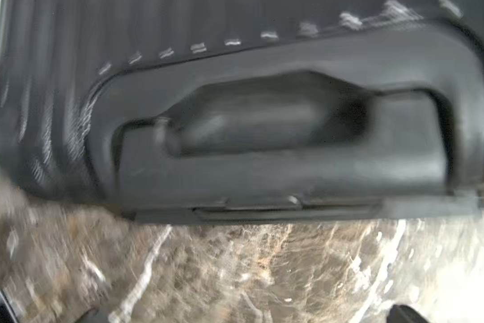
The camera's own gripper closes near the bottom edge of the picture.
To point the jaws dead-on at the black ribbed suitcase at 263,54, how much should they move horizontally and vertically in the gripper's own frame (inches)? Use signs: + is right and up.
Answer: (0.3, 2.4)
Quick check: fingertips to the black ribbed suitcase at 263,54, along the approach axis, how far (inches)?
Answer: 3.4
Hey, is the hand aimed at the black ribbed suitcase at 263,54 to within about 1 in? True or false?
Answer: False.
